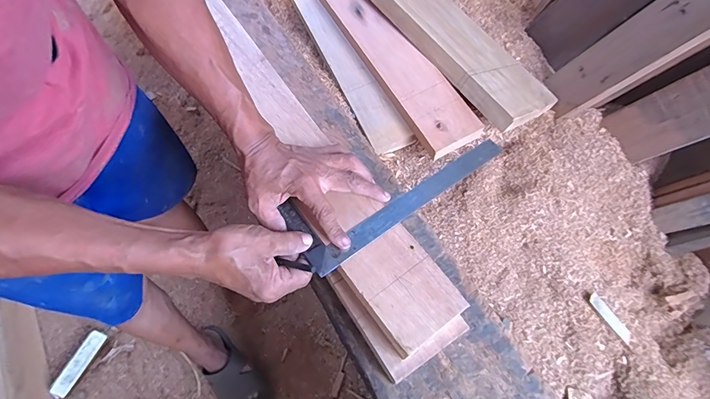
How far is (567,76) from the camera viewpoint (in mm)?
780

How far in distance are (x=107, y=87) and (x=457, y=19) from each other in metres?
0.698

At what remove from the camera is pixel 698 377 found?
26.41 inches

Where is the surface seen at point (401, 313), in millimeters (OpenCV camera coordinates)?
(50, 123, 410)

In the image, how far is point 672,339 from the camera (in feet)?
2.390

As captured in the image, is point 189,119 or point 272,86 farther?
point 189,119

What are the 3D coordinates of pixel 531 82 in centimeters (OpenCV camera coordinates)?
(36.7, -24.3, 78.7)

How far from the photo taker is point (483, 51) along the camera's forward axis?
791 mm

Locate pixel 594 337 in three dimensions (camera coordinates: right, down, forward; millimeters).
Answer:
(427, 246, 673)

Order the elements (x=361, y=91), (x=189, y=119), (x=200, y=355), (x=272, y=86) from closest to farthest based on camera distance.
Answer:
1. (x=272, y=86)
2. (x=361, y=91)
3. (x=200, y=355)
4. (x=189, y=119)

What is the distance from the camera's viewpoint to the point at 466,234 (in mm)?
689

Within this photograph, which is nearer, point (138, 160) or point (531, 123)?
point (138, 160)

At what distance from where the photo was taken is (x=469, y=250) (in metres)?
0.682

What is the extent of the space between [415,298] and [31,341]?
106.7 centimetres

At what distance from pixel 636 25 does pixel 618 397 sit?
2.164ft

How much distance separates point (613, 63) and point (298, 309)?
92.5 centimetres

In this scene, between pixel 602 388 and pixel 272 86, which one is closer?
pixel 272 86

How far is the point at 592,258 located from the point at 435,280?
1.481 ft

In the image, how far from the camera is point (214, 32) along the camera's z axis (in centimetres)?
40.4

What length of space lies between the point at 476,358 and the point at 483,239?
27.5 centimetres

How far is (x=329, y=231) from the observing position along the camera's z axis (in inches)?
16.88

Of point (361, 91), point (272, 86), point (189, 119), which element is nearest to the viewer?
point (272, 86)

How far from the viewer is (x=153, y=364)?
0.983 meters
